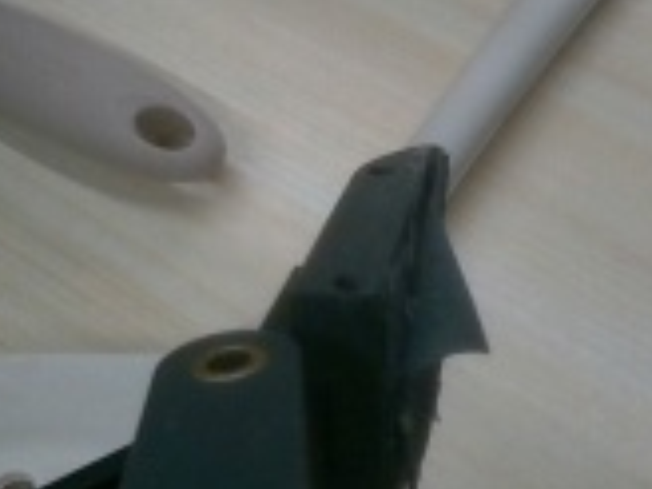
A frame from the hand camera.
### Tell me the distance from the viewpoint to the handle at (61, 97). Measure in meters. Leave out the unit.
0.192

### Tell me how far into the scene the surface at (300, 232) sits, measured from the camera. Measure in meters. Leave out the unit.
0.188

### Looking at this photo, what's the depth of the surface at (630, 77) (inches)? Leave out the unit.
7.4

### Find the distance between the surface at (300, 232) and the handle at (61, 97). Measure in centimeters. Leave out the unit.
5.6

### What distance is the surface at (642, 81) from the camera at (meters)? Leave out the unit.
0.186

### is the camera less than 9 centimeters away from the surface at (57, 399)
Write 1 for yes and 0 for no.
0

